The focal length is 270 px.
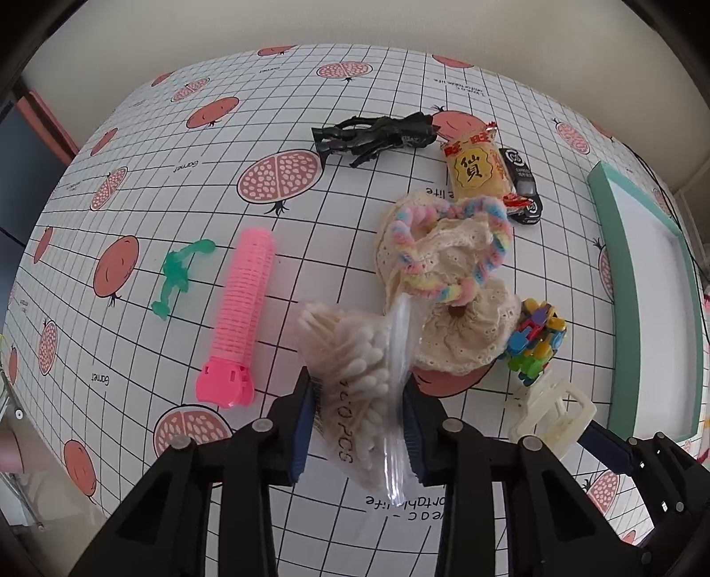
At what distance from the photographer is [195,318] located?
146 millimetres

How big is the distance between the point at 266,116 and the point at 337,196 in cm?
12.8

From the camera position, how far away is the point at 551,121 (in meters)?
0.22

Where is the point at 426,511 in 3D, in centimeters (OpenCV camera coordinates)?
(4.1, 11.6, 11.7)

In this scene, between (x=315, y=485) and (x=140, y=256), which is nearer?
(x=315, y=485)

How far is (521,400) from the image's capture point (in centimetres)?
13.3

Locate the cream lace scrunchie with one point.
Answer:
[462, 337]

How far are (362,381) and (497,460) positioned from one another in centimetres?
5.8

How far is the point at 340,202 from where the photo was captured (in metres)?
0.17

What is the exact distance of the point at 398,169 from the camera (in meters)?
0.18

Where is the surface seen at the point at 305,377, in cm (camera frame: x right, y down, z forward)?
(-1.9, 2.9, 10.6)

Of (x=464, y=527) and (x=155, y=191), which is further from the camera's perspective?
(x=155, y=191)

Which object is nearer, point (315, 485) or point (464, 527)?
point (464, 527)

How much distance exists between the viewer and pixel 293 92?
21.3 cm

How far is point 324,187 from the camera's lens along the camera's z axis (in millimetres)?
173

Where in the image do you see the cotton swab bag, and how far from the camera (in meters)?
(355, 369), 0.103 meters

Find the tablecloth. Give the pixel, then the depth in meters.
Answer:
(133, 187), 0.182 meters

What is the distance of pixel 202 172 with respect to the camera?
0.18 m

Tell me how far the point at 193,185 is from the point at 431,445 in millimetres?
230

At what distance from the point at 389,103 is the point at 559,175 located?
0.18m
